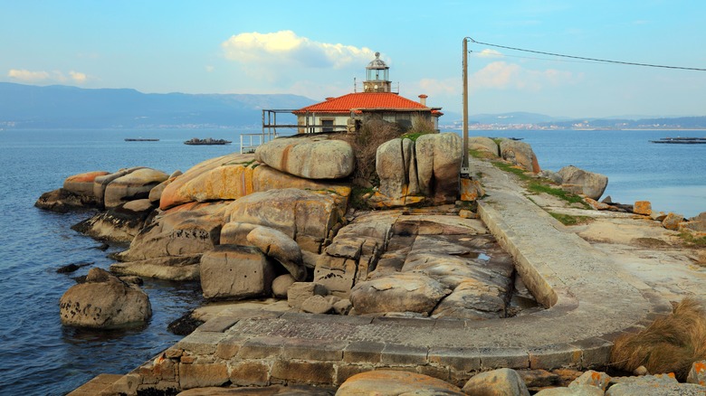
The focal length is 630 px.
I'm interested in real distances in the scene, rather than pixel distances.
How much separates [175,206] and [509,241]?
14694 millimetres

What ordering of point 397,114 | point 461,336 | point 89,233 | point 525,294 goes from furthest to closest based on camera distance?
point 397,114
point 89,233
point 525,294
point 461,336

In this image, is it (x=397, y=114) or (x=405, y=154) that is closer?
(x=405, y=154)

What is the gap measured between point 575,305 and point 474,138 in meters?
31.9

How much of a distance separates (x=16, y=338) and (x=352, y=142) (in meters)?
13.1

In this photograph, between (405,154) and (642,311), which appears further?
(405,154)

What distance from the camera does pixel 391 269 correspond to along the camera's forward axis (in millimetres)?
14883

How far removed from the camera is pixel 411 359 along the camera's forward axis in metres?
8.91

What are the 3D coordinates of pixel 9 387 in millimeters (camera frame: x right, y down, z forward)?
(-6841, 3777, 12469)

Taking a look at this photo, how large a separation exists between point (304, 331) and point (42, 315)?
10297 mm

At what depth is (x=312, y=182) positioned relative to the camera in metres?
22.8

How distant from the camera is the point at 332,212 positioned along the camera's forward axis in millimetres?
19500

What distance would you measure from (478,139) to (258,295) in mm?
27285

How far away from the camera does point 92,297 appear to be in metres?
15.5

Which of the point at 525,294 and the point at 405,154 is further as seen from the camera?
the point at 405,154

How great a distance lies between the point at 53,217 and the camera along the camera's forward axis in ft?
117

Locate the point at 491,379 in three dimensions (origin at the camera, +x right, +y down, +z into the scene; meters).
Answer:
(1.75, 2.29, 7.90)

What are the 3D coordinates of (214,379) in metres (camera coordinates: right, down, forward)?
(-2.12, 2.77, 9.54)

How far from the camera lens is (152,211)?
28031 millimetres

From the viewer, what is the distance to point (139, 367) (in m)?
10.1

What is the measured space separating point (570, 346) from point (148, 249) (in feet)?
51.5

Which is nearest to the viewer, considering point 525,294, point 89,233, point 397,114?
point 525,294

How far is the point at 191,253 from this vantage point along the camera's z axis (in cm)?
2047
